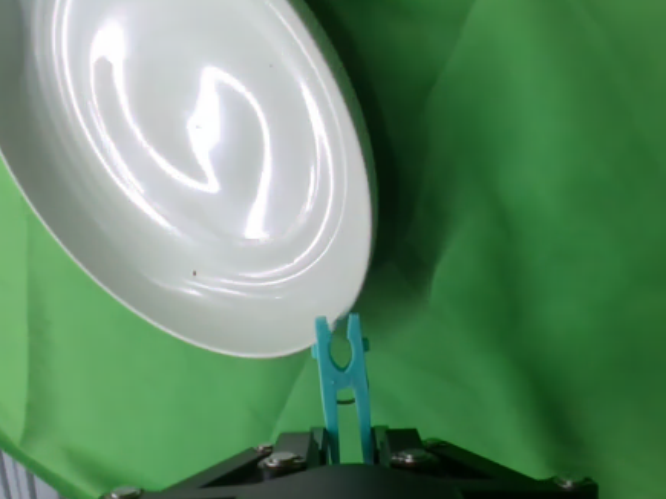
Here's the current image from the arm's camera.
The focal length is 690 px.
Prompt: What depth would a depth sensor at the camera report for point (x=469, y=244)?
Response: It's roughly 25.1 cm from the lens.

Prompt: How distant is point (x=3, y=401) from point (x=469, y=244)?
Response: ~47.6 cm

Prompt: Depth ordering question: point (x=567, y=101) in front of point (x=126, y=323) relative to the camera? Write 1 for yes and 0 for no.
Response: 1

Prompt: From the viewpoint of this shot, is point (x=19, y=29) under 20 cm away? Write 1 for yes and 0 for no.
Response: 0

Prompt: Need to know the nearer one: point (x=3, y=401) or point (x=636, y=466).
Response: Point (x=636, y=466) is the nearer one.

